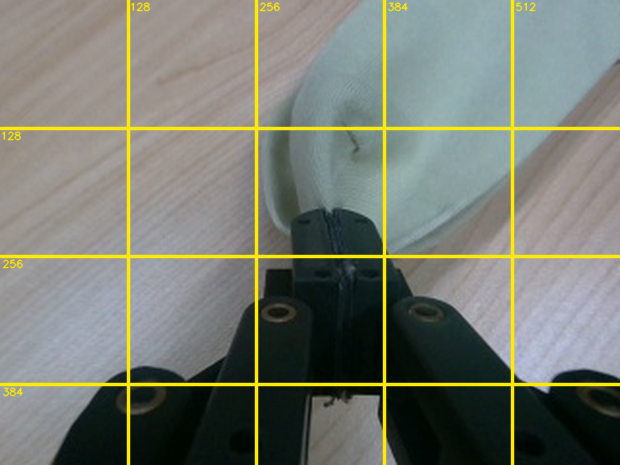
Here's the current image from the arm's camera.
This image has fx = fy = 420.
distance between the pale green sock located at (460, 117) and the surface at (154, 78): 0.115 m.
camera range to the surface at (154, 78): 0.163 m.
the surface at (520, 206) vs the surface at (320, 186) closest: The surface at (320, 186).
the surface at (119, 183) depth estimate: 0.148 m.
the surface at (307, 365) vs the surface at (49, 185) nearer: The surface at (307, 365).
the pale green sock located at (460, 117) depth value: 0.142 m.
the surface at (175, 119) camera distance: 0.157 m.
